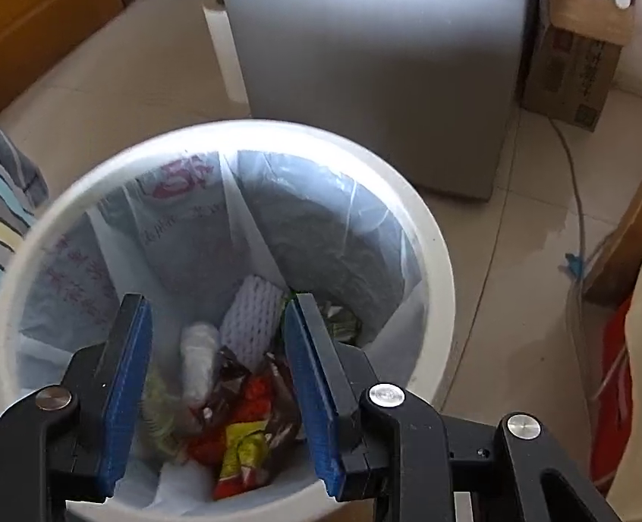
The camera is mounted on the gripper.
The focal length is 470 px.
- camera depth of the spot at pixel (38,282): 24.0 centimetres
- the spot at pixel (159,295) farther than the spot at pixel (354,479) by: 25.7 centimetres
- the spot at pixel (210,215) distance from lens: 32.6 centimetres
